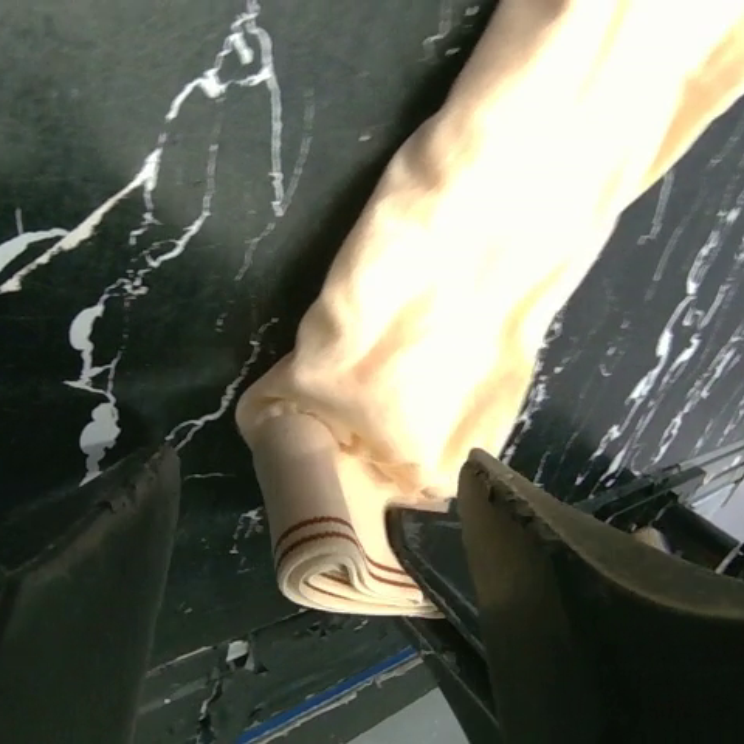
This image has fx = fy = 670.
left or right to line up w/ the beige fabric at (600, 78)? Right, judging by the image.
How far does the TCP still need to travel forward to reach the level of the beige fabric (inches)? That'd be 3.1 inches.
